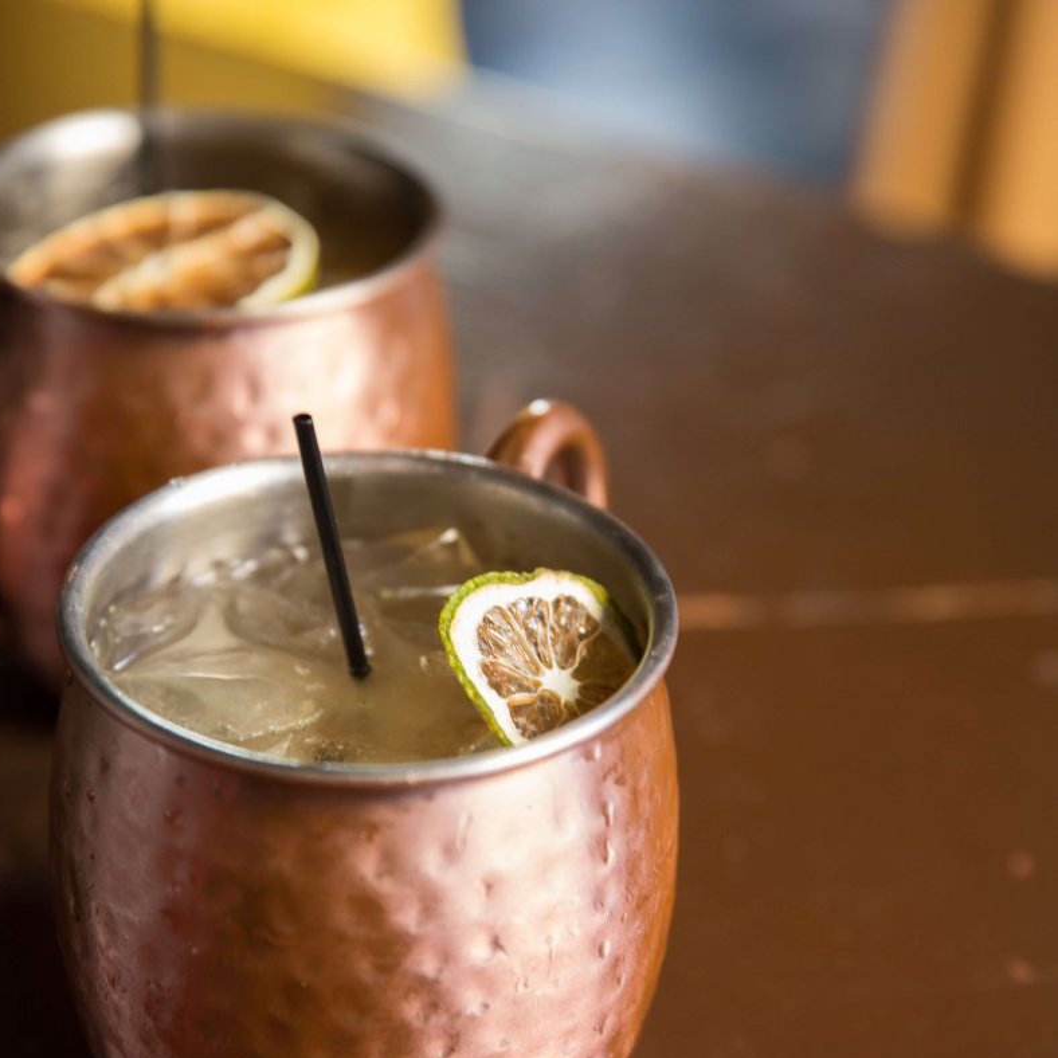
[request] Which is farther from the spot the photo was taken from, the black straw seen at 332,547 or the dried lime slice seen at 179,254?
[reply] I think the dried lime slice.
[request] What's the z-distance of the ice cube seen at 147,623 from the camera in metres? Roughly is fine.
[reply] 0.39 metres from the camera.
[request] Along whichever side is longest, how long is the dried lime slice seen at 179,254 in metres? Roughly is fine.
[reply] 0.05 metres, roughly.
